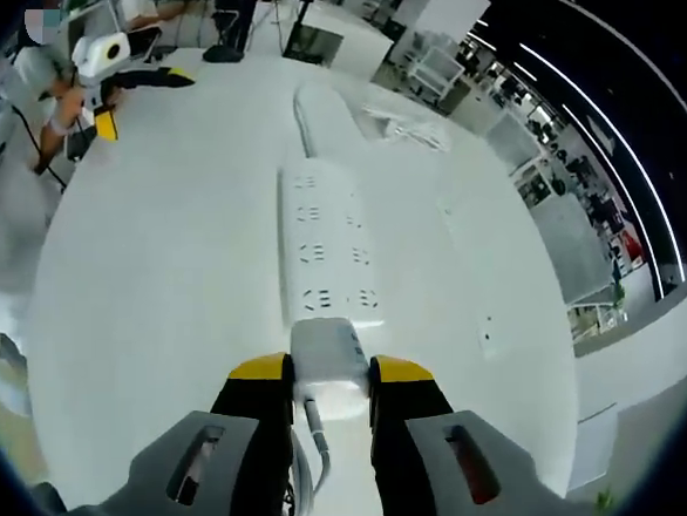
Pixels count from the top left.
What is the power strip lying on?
A white table

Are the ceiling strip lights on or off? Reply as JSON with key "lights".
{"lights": "on"}

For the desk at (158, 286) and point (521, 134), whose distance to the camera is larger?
Point (521, 134)

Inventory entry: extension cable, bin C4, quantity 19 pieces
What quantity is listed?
The listed quantity is 19 pieces.

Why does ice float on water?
Ice floats because it is less dense than liquid water.

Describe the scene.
A gripper with black and yellow fingers holds a white block-shaped object with a cable over a white table. A white power strip lies on the table, and a person with another gripper is at the upper left. An office-like space with shelves and bright strip lights is in the background.

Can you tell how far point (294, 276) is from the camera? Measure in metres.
0.228 m

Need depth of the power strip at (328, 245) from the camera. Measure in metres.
0.246 m

